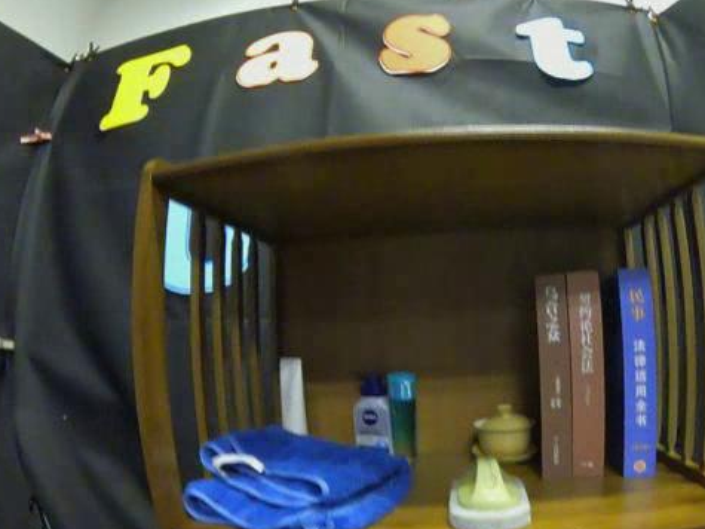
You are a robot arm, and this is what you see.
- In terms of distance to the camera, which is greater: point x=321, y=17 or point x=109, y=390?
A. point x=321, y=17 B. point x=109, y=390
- A
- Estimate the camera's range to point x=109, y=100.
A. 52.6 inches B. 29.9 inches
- A
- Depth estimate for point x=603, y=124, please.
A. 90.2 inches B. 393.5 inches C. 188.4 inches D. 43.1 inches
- D
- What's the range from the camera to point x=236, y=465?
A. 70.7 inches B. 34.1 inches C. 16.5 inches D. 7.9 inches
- C
